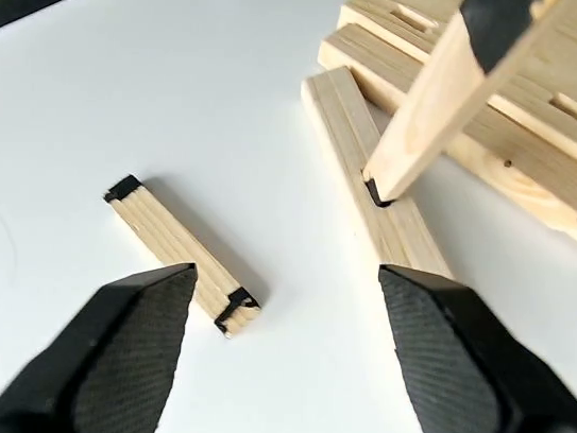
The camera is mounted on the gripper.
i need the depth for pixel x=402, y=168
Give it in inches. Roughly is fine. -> 6 in
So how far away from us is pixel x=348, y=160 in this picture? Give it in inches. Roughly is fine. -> 8 in
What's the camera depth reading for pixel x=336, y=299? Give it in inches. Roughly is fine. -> 7 in
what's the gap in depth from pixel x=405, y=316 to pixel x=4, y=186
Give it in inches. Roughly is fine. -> 6 in
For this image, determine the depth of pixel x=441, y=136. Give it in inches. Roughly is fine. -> 5 in
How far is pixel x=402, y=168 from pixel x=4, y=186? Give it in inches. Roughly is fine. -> 10 in
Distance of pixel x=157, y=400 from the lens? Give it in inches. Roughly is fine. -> 3 in
